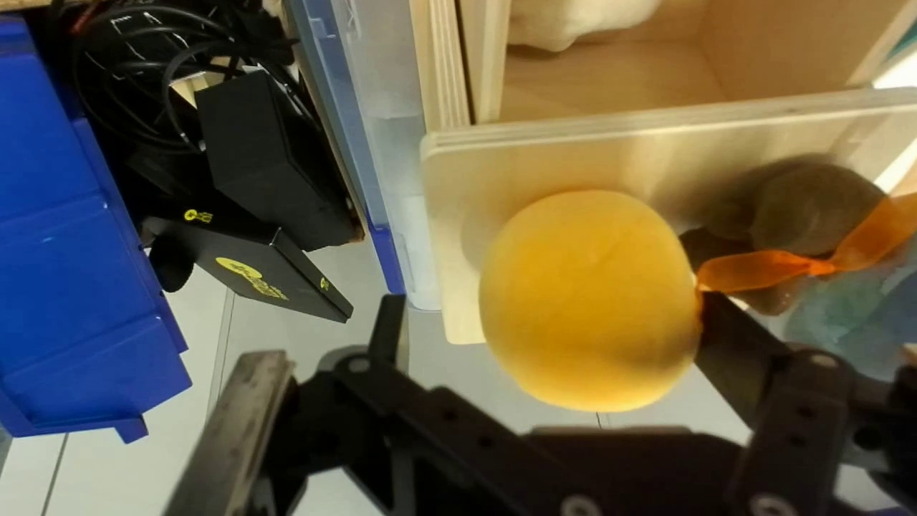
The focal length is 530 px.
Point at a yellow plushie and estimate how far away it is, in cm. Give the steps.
Position in the image: (590, 321)
Edge pixels: (579, 192), (598, 410)
Apparent size = √((598 - 579)² + (410 - 192)²) = 219 px
Physical size ≈ 6.5 cm
Depth = focal length · physical size / apparent size = 530 · 6.5 / 219 = 15.7 cm
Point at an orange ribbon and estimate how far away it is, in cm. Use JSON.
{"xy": [749, 271], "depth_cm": 15.5}
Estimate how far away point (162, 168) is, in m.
0.457
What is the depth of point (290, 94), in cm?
41.4
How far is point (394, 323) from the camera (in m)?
0.135
